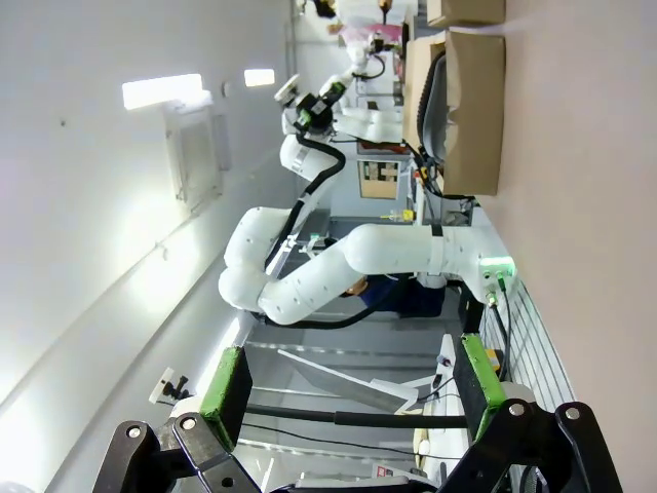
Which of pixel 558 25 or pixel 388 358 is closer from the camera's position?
pixel 558 25

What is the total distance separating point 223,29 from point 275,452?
409.4 cm

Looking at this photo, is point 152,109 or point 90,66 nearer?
point 90,66

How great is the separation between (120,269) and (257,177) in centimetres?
248.8

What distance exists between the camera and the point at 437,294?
117.51 inches

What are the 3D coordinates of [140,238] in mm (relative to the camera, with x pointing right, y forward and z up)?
(-1275, 2314, 104)

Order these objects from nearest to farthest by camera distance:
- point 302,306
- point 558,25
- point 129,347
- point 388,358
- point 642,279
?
point 642,279 < point 558,25 < point 302,306 < point 129,347 < point 388,358

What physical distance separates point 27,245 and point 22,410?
0.812 metres

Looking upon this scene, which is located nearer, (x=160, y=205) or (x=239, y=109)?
(x=160, y=205)

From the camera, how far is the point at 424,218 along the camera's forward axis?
2423mm

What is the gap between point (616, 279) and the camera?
0.716 ft

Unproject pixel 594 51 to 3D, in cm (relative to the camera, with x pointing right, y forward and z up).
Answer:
(21.5, 21.5, 16.3)

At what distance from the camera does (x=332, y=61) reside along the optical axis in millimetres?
5645

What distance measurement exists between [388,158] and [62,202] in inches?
101.72

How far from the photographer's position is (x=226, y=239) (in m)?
3.621

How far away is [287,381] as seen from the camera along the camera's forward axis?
11.504 ft

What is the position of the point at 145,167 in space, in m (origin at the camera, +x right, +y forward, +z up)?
(-1.271, 2.336, 0.597)

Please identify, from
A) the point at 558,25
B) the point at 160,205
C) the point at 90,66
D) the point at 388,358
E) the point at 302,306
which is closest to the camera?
the point at 558,25

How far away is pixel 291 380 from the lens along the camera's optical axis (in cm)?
352.1

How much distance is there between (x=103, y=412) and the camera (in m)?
1.850

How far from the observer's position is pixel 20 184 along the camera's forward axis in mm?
1318

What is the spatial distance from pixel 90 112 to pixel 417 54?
1924 millimetres

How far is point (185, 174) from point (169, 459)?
120.32 inches
